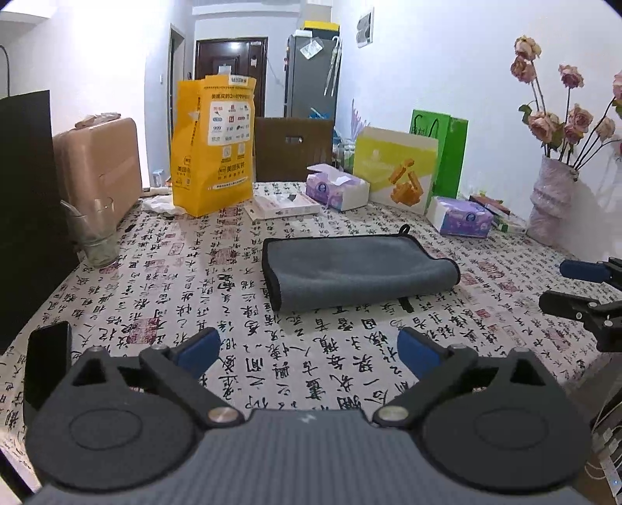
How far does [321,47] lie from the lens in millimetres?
2555

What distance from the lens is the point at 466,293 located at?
16.39 inches

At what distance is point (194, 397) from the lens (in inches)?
2.53

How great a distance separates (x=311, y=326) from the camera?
345mm

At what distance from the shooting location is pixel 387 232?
0.594 metres

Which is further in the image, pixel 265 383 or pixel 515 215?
pixel 515 215

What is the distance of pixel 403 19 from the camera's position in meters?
1.311

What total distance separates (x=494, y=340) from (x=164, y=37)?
3754 mm

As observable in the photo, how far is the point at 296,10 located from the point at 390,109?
3288 mm

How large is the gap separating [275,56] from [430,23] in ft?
12.001

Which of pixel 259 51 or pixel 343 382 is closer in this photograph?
pixel 343 382

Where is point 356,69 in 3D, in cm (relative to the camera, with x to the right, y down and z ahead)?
(43.3, -175.6, 225.0)

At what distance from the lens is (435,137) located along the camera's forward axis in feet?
2.246

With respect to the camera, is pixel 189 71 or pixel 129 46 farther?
pixel 189 71

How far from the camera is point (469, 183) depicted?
1093 mm

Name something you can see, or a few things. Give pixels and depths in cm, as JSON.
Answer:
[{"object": "grey towel", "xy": [358, 272], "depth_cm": 42.5}, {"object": "tabletop", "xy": [156, 280], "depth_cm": 40.0}]

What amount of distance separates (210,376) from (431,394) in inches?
10.14

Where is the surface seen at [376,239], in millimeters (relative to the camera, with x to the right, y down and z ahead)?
(125, -37, 534)
